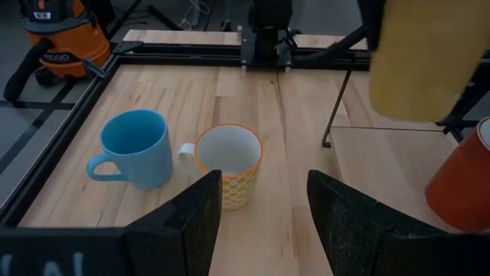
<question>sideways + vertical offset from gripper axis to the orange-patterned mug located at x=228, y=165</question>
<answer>Move the gripper 0.04 metres to the left and 0.09 metres down.</answer>
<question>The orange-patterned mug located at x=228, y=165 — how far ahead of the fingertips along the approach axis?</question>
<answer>0.21 metres forward.</answer>
